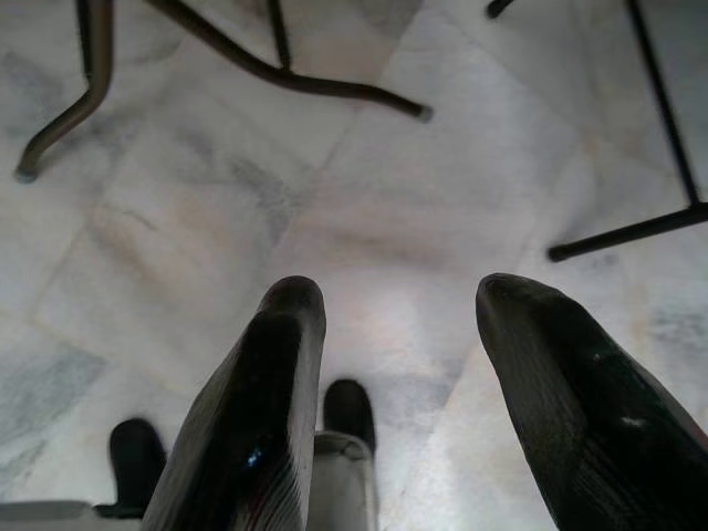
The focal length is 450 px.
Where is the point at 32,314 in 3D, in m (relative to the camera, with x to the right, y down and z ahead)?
(-0.465, 0.076, 0.654)

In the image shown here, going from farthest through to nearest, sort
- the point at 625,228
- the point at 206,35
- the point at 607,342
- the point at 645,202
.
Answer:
the point at 645,202 → the point at 625,228 → the point at 206,35 → the point at 607,342

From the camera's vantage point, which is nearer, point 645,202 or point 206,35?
point 206,35

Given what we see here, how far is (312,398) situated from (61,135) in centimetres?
67.8

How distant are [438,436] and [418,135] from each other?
447 millimetres

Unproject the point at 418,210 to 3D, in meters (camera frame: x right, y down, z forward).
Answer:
(0.104, -0.079, 0.671)

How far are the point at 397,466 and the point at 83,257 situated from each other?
21.66 inches

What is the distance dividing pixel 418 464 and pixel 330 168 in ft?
1.462

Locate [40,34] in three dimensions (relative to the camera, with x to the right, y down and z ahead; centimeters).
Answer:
(-53.5, -39.7, 77.3)

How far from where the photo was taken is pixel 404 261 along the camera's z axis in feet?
2.156

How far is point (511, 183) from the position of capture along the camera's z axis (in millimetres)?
687

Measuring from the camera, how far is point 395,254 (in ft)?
2.163

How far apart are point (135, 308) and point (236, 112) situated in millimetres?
338

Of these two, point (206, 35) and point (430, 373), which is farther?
point (430, 373)

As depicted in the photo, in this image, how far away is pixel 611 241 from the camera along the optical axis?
597 millimetres

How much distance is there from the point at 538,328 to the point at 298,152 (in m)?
0.654

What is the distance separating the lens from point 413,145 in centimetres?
69.1

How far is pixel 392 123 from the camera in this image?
69.9 cm

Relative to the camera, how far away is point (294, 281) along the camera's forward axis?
90 mm

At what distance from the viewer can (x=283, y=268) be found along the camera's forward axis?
660 mm

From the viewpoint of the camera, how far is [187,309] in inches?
25.66

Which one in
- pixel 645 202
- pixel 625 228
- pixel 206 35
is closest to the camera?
pixel 206 35
